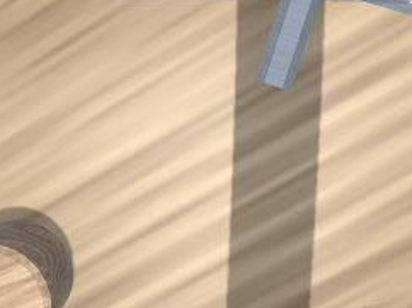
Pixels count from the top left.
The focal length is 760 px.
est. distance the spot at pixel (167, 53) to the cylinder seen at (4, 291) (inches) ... 2.1
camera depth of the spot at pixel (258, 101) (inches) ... 5.7
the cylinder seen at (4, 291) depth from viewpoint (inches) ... 5.1
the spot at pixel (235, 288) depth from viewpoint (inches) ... 5.9
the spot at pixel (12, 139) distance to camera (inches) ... 5.8
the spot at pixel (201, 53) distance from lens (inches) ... 5.7
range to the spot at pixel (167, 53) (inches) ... 5.7
